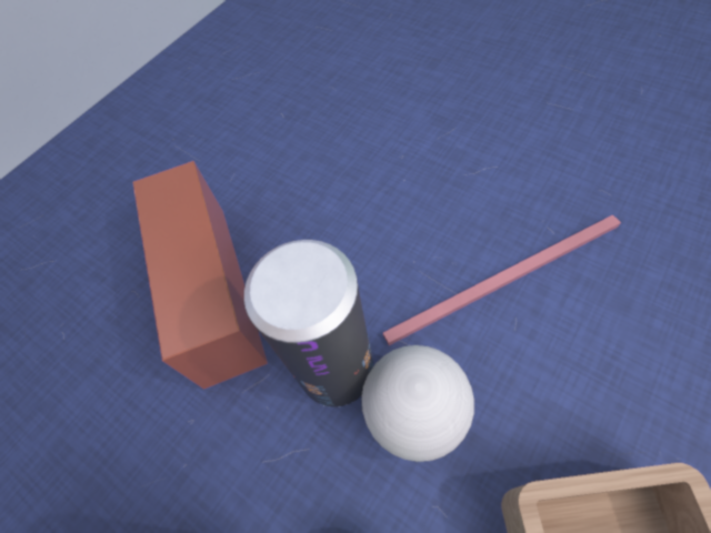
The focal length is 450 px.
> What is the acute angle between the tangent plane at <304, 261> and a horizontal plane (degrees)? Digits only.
0
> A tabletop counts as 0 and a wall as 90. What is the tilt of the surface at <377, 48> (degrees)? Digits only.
0
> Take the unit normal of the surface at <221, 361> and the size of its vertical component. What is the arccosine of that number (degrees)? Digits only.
90
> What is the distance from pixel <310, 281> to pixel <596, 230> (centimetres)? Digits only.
26
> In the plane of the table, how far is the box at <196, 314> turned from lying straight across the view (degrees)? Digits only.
69
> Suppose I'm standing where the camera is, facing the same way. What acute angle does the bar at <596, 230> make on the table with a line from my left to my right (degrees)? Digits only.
27
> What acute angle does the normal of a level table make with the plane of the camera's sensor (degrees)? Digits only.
60
